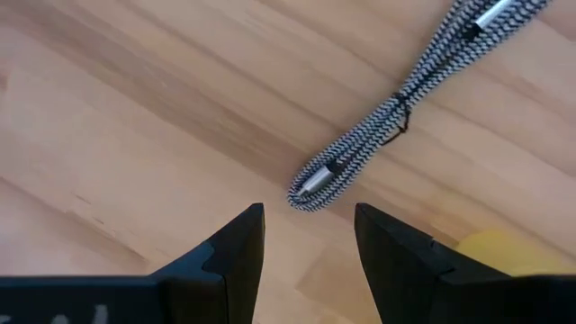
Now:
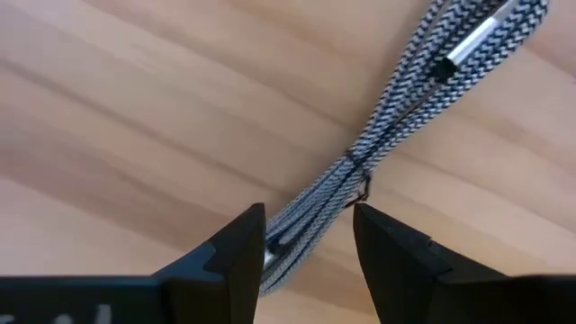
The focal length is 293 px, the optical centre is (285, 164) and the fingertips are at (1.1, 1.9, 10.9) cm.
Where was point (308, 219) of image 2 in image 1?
[351, 153]
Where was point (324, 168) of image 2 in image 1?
[372, 110]
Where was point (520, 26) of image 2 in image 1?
[530, 0]
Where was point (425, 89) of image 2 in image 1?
[456, 47]
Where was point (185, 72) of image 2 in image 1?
[278, 31]
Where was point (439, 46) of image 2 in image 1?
[470, 16]
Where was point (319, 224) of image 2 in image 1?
[358, 159]
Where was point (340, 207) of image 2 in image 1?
[379, 144]
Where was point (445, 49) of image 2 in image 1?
[474, 19]
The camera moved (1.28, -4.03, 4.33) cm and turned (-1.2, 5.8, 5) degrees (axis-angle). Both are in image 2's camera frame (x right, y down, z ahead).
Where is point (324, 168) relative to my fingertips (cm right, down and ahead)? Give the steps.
Match in image 1: (372, 110)
Lens distortion: small
Without the rotation = (372, 110) rotated by (1.2, -5.8, -5) degrees = (336, 99)
Shift in y = 99 - 168 = -69 px
Pixels from centre = 99 - 164 = -65 px
Depth = (focal length * move down - pixels from centre * move ahead) / shift = (293 * (-4.03) - (-65) * 4.33) / (-69) = (-1180.79 - (-281.45)) / (-69) = -899.34 / (-69) = 13.0 cm
Right of the camera = (x - centre x) * depth / focal length = (324 - 285) * 13.0 / 293 = 1.7 cm
Down from the camera = (y - centre y) * depth / focal length = (168 - 164) * 13.0 / 293 = 0.2 cm
Offset = (right, down, depth) - fingertips = (1.7, 0.2, 13.0) - (1.1, 1.9, 10.9) = (0.6, -1.7, 2.1) cm
Between the fingers? no
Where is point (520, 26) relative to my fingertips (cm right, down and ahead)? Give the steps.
Match in image 1: (530, 0)
Lens distortion: small
Without the rotation = (530, 0) rotated by (1.2, -5.8, -5) degrees = (472, -14)
Shift in x = 472 - 520 = -48 px
Pixels from centre = 472 - 285 = 187 px
Depth = (focal length * move right - pixels from centre * move ahead) / shift = (293 * 1.28 - 187 * 4.33) / (-48) = (375.04 - 809.71) / (-48) = -434.67 / (-48) = 9.1 cm
Right of the camera = (x - centre x) * depth / focal length = (520 - 285) * 9.1 / 293 = 7.3 cm
Down from the camera = (y - centre y) * depth / focal length = (26 - 164) * 9.1 / 293 = -4.3 cm
Offset = (right, down, depth) - fingertips = (7.3, -4.3, 9.1) - (1.1, 1.9, 10.9) = (6.2, -6.2, -1.8) cm
Between the fingers? no
